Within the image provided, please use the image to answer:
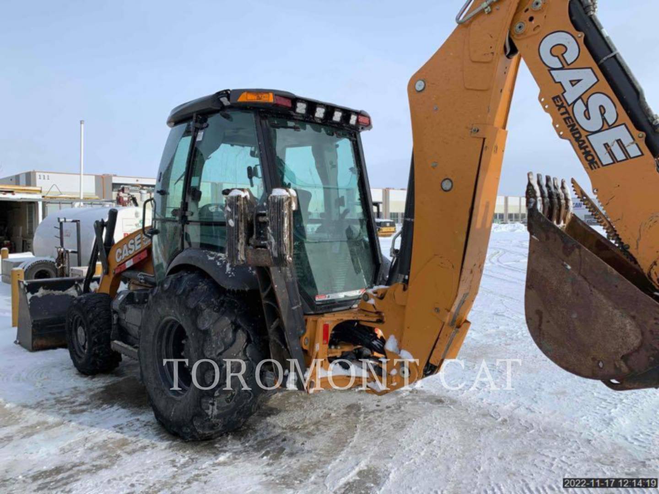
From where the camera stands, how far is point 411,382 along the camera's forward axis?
322cm

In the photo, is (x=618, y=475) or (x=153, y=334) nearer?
(x=618, y=475)

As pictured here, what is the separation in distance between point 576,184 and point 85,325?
4689 millimetres

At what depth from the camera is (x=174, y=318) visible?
3.69m

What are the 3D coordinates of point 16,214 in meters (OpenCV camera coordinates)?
(-11.22, -1.16, 18.39)

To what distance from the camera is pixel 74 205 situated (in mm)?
15758

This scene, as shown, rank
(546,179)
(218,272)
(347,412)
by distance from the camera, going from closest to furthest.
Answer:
(546,179) < (218,272) < (347,412)

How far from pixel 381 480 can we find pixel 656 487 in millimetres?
1570

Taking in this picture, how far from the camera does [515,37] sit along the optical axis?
2.66 m

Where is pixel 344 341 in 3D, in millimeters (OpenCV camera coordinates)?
(105, 672, 3633)

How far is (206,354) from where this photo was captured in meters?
3.38

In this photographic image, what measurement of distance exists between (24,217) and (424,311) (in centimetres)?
1852

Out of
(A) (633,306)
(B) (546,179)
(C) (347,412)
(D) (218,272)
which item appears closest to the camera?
(A) (633,306)

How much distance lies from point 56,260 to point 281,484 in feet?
31.1

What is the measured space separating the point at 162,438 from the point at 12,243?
59.9 feet

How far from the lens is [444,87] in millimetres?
2889

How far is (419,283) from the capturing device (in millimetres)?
3086

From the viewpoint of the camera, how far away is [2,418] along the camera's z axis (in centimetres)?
411

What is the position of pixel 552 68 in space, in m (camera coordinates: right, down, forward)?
(1.11, -0.89, 2.56)

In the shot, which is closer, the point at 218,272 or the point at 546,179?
the point at 546,179

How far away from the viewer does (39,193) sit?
52.4 ft

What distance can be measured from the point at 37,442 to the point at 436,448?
2.82m

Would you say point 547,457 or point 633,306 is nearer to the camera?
point 633,306
